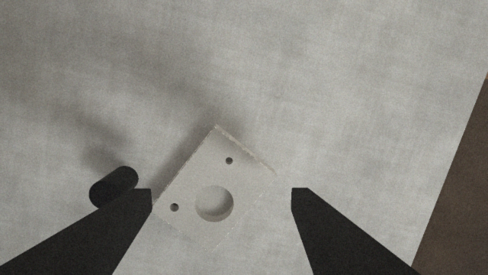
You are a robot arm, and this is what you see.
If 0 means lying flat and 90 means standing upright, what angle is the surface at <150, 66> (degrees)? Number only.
0
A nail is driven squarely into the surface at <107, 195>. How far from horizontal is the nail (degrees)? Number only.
90
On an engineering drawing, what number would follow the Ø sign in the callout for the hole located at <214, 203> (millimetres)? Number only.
25
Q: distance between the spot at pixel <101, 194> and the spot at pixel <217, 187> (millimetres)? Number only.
66
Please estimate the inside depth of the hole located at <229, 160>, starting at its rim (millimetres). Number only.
5
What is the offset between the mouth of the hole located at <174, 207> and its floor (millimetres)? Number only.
8
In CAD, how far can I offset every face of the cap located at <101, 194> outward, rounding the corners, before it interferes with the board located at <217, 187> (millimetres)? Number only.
16
